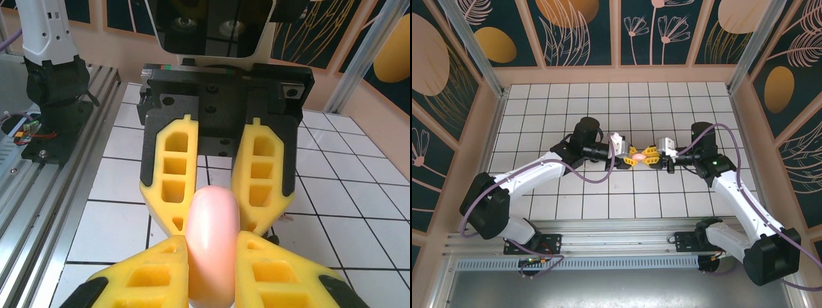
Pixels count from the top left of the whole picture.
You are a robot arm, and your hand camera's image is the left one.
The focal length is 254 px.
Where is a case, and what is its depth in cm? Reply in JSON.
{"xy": [212, 238], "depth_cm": 8.3}
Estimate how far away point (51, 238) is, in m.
0.34
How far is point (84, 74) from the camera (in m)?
0.43
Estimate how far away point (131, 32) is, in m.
0.68
